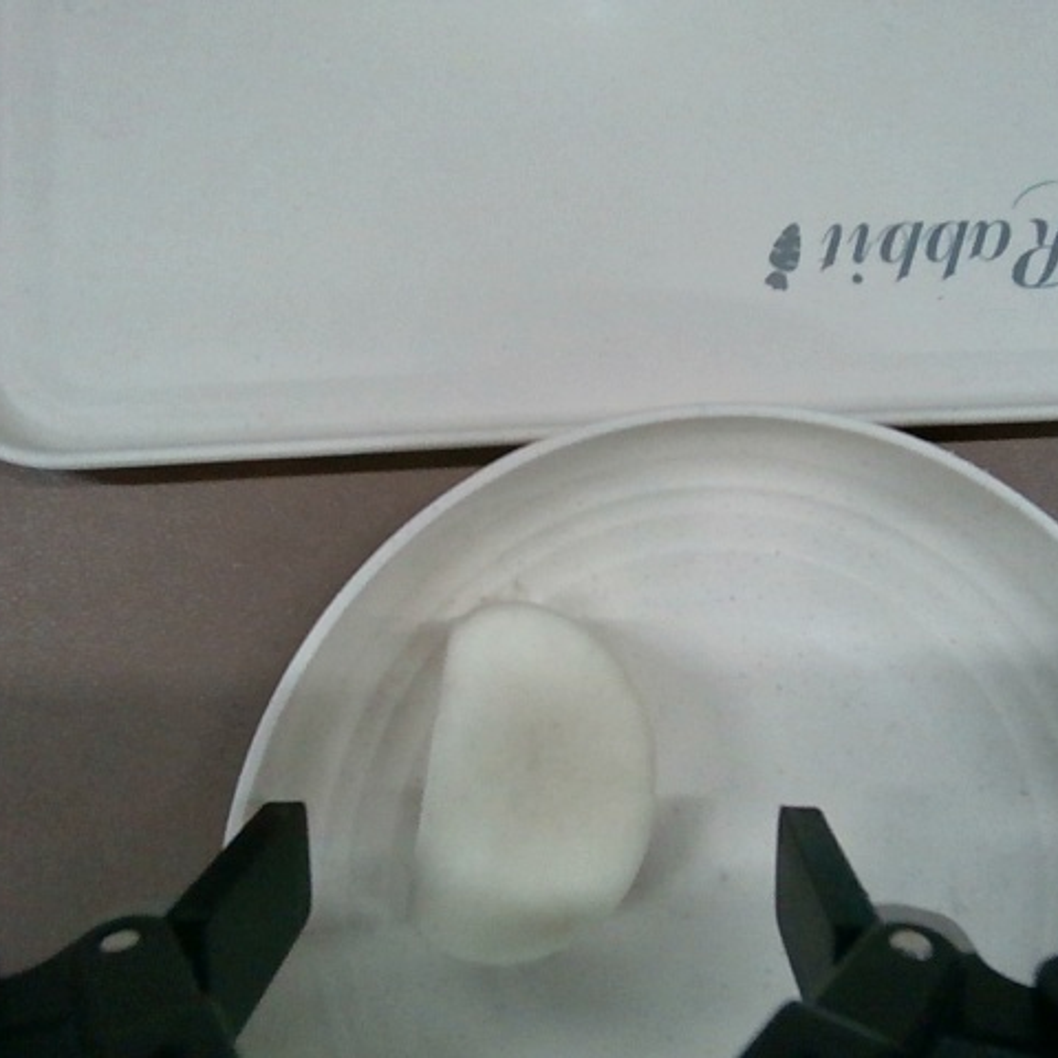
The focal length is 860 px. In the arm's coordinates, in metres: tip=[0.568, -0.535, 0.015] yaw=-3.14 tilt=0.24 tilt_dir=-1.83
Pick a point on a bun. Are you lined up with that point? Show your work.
Bun: pixel (534, 772)
Spot straight below the gripper: (541, 861)
Error right in the image ~ -0.001 m
Error up in the image ~ 0.018 m
Image right, in the arm's axes = (cos(yaw), sin(yaw)) = (cos(-3.14), sin(-3.14)) = (-1.000, -0.002)
Image up, in the arm's axes = (-sin(yaw), cos(yaw)) = (0.002, -1.000)
Move = error right * image right + error up * image up = -0.001 * (-1.000, -0.002) + 0.018 * (0.002, -1.000) = (0.001, -0.018) m
Target = tip + move = (0.568, -0.535) + (0.001, -0.018) = (0.569, -0.553) m
Length of the move = sqrt(0.001**2 + (-0.018)**2) = 0.018 m
Lined up (within 0.02 m)? 0.018 < 0.02, so yes
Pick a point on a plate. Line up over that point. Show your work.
Plate: pixel (942, 664)
Spot straight below the gripper: (541, 861)
Error right in the image ~ 0.087 m
Error up in the image ~ 0.036 m
Image right, in the arm's axes = (cos(yaw), sin(yaw)) = (cos(-3.14), sin(-3.14)) = (-1.000, -0.002)
Image up, in the arm's axes = (-sin(yaw), cos(yaw)) = (0.002, -1.000)
Move = error right * image right + error up * image up = 0.087 * (-1.000, -0.002) + 0.036 * (0.002, -1.000) = (-0.087, -0.036) m
Target = tip + move = (0.568, -0.535) + (-0.087, -0.036) = (0.481, -0.571) m
Length of the move = sqrt((-0.087)**2 + (-0.036)**2) = 0.094 m
Lined up before the move (within 0.02 m)? 0.094 >= 0.02, so no
